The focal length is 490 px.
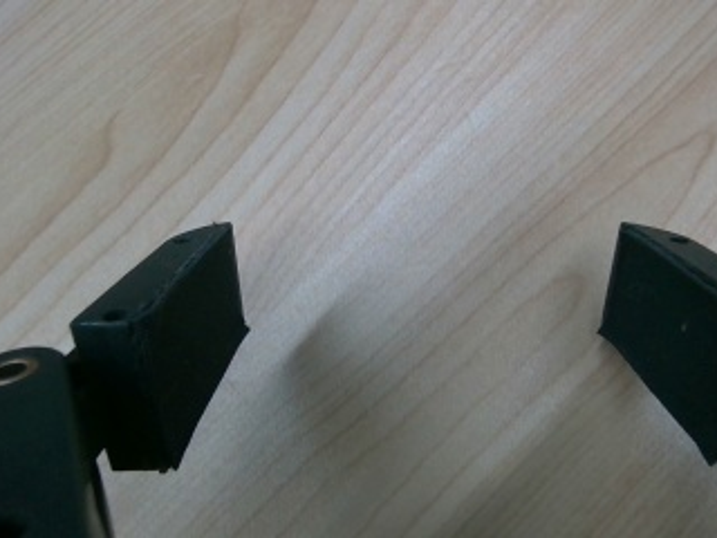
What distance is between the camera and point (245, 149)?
13.8 centimetres

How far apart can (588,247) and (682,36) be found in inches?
2.56

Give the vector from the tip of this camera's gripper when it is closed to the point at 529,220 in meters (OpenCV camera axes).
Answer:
(0.028, -0.007, 0.005)

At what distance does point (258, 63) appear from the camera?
5.82 inches

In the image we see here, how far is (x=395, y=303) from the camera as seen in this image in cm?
11.3

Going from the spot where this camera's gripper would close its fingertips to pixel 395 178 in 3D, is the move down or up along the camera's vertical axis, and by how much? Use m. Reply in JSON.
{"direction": "up", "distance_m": 0.019}

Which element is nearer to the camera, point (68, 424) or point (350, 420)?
point (68, 424)

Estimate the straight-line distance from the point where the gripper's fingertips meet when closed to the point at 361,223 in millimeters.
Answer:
20

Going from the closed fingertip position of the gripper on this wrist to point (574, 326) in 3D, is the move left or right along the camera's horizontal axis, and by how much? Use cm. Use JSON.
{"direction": "right", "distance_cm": 3.4}

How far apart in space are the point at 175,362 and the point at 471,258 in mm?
68

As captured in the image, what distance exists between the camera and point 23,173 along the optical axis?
0.153 m

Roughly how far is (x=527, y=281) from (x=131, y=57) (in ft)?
0.465

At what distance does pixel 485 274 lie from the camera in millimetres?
111

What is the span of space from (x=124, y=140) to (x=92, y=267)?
4.0cm

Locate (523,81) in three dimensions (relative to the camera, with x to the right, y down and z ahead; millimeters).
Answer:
(44, -50, 125)

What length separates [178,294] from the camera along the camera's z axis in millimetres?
77

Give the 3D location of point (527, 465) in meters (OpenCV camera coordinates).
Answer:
(0.034, 0.040, 0.096)

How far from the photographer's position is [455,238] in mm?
115

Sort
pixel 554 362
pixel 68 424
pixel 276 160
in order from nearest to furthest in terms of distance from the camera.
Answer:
1. pixel 68 424
2. pixel 554 362
3. pixel 276 160

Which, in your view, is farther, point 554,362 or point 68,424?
point 554,362

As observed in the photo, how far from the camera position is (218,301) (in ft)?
0.296

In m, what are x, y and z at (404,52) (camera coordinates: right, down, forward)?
(0.013, -0.061, 0.137)

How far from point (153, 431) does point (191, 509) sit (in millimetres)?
48

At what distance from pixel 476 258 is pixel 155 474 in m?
0.088

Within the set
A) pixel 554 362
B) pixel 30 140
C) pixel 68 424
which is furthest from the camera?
pixel 30 140

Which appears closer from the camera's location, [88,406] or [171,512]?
[88,406]

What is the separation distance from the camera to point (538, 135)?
0.119 m
